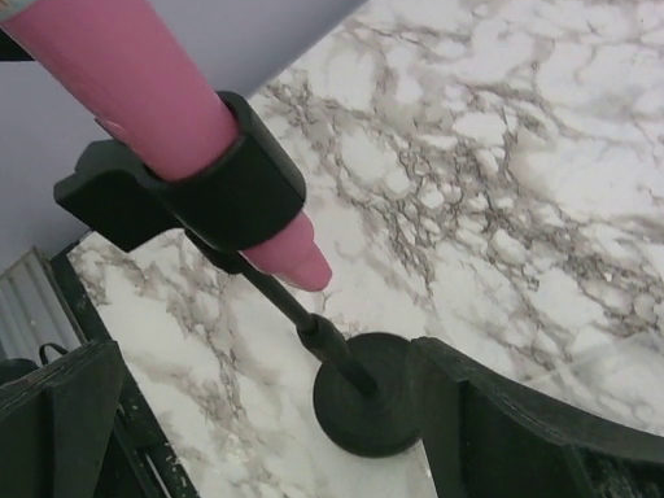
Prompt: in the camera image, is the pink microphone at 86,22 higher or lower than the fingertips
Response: The pink microphone at 86,22 is higher in the camera image.

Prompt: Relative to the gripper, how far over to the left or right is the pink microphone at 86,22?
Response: It comes to 4.3 cm to the left.

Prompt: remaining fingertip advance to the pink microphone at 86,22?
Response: Something like 5.2 cm.

